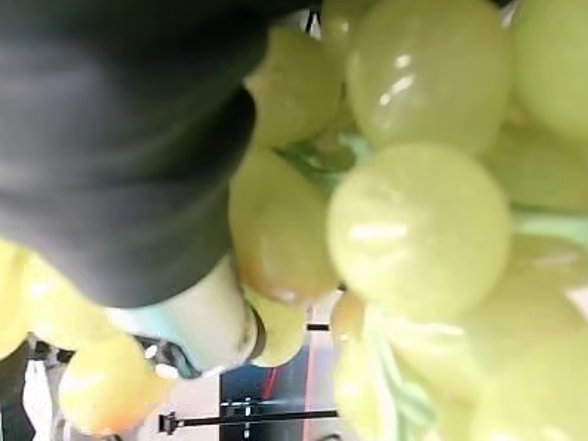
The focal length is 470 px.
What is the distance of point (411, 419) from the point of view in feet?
0.232

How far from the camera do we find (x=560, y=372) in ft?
0.202

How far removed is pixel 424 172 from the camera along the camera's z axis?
0.067m

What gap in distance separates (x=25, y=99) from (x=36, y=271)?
71 mm

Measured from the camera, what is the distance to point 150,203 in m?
0.063

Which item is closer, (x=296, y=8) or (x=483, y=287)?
(x=483, y=287)

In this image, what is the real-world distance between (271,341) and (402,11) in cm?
8.2

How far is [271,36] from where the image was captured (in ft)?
0.283

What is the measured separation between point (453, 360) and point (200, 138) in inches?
1.93

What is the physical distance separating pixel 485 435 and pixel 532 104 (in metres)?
0.049

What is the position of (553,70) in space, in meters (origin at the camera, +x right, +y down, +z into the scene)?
(0.035, -0.020, 0.067)

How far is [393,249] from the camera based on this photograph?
0.066 metres

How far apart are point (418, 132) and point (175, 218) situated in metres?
0.039

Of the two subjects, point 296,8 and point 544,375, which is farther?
point 296,8

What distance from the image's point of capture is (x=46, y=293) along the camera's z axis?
0.108 meters

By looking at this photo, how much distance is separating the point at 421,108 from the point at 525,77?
0.59 inches

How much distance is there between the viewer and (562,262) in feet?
0.230

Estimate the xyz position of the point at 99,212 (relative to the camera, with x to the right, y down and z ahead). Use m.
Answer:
(-0.026, -0.001, 0.062)

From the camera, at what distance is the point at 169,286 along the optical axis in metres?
0.078

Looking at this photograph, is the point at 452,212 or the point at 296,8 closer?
the point at 452,212

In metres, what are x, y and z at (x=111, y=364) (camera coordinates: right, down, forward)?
(-0.059, 0.047, 0.148)
